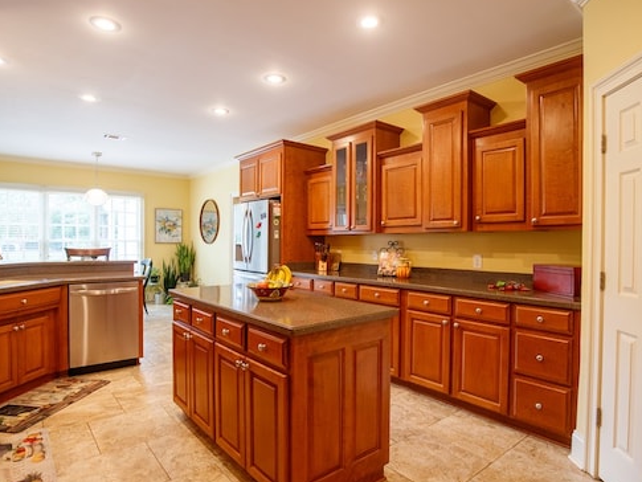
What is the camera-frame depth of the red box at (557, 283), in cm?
257.9
